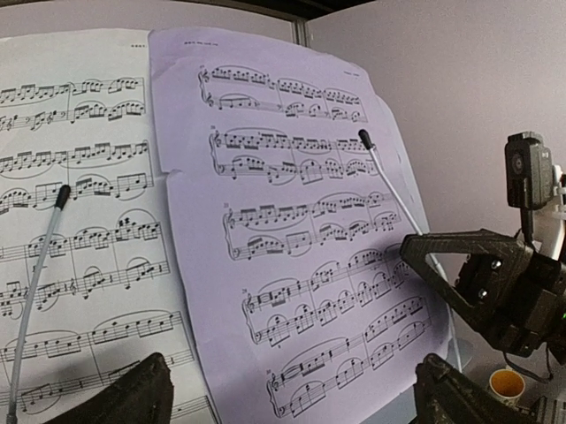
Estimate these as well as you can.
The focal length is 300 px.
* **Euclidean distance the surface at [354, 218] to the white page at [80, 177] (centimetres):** 17.6
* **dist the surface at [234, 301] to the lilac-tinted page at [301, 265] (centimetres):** 4.7
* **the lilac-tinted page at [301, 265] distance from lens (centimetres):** 17.5
